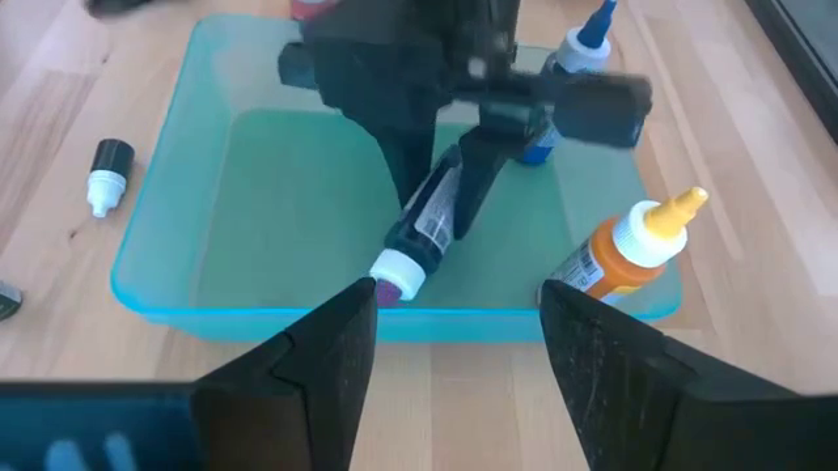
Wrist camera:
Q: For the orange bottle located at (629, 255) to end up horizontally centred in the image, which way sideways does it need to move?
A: left
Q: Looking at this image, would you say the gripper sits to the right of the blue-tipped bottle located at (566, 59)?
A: no
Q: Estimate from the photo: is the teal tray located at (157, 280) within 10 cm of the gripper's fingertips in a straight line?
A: no
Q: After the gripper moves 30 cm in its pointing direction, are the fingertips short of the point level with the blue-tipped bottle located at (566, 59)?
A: no
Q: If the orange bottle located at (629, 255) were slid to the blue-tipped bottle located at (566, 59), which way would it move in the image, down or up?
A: up
